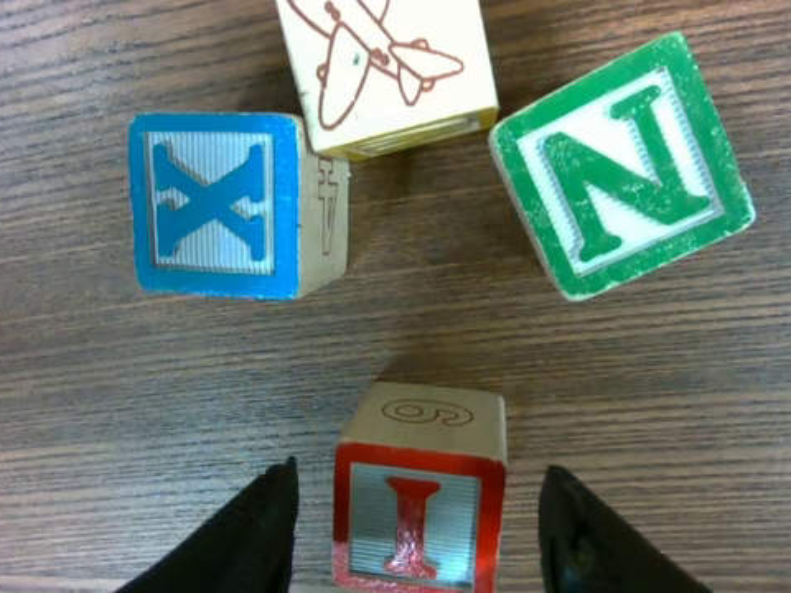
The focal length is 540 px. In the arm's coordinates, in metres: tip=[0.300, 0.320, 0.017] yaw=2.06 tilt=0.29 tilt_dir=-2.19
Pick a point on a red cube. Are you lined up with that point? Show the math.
Red cube: at (421, 494)
Where the gripper would land: (417, 491)
Gap right in the image ≈ 0.001 m
Gap up in the image ≈ 0.002 m
Image right, in the arm's axes = (cos(yaw), sin(yaw)) = (cos(2.06), sin(2.06)) = (-0.470, 0.883)
Image up, in the arm's axes = (-sin(yaw), cos(yaw)) = (-0.883, -0.470)
Move = gap right × image right + gap up × image up = 0.001 × (-0.470, 0.883) + 0.002 × (-0.883, -0.470) = (-0.002, 0.000) m
Target = tip + move = (0.300, 0.320) + (-0.002, 0.000) = (0.298, 0.320) m
Length of the move = √((-0.002)² + 0.000²) = 0.002 m
Lined up (within 0.02 m)? 0.002 < 0.02, so yes
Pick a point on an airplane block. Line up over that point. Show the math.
Airplane block: at (389, 124)
Where the gripper would land: (417, 491)
Gap right in the image ≈ -0.004 m
Gap up in the image ≈ 0.062 m
Image right, in the arm's axes = (cos(yaw), sin(yaw)) = (cos(2.06), sin(2.06)) = (-0.470, 0.883)
Image up, in the arm's axes = (-sin(yaw), cos(yaw)) = (-0.883, -0.470)
Move = gap right × image right + gap up × image up = -0.004 × (-0.470, 0.883) + 0.062 × (-0.883, -0.470) = (-0.053, -0.033) m
Target = tip + move = (0.300, 0.320) + (-0.053, -0.033) = (0.247, 0.287) m
Length of the move = √((-0.053)² + (-0.033)²) = 0.062 m
Already lined up (within 0.02 m)? 0.062 ≥ 0.02, so no
